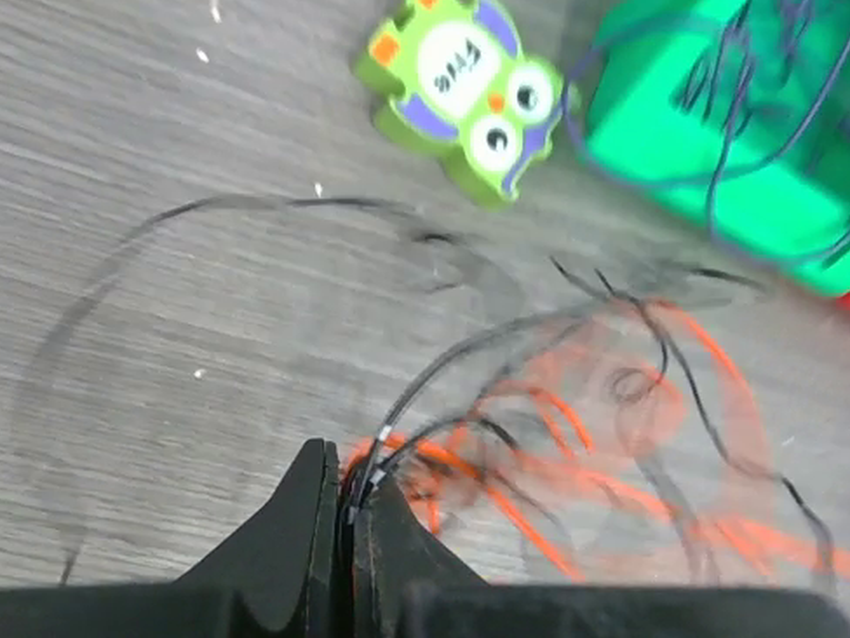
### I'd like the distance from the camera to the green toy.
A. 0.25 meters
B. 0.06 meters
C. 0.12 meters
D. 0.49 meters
A.

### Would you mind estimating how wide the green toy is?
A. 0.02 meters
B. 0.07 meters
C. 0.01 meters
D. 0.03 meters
B.

